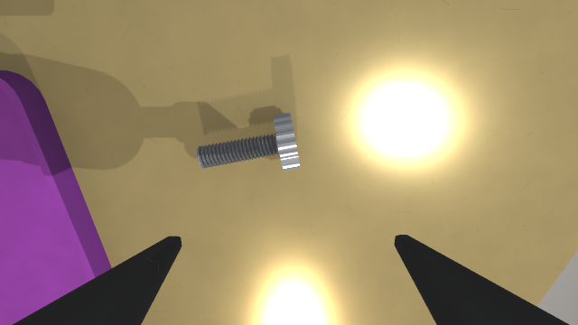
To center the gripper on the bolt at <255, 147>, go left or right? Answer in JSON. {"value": "left"}
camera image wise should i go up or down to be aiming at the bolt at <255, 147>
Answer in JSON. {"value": "up"}
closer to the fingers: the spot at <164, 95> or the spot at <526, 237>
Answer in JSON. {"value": "spot at <164, 95>"}
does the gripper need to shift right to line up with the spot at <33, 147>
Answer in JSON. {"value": false}
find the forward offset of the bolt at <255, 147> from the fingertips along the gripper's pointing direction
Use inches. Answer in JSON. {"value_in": 4.8}
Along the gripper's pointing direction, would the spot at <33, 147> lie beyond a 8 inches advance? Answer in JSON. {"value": false}
